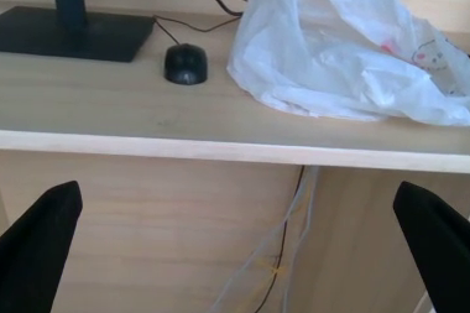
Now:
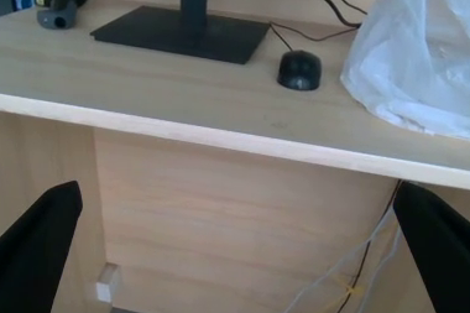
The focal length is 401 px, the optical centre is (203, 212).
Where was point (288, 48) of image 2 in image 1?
[174, 42]
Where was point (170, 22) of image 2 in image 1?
[48, 23]
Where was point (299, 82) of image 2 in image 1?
[187, 76]
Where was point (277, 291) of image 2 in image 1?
[207, 283]
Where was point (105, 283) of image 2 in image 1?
hidden
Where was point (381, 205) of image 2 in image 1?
[291, 186]
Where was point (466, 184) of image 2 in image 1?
[350, 162]
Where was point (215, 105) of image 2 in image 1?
[99, 110]
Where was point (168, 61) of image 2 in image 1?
[47, 65]
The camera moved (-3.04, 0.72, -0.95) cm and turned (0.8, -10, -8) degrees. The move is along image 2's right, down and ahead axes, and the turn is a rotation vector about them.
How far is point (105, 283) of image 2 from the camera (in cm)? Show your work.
In image 1: hidden, so can't triangulate
Estimated depth ≈ 117.1 cm
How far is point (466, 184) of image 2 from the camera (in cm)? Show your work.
In image 1: (350, 162)
Lens distortion: too large to triangulate
Estimated depth ≈ 34.4 cm
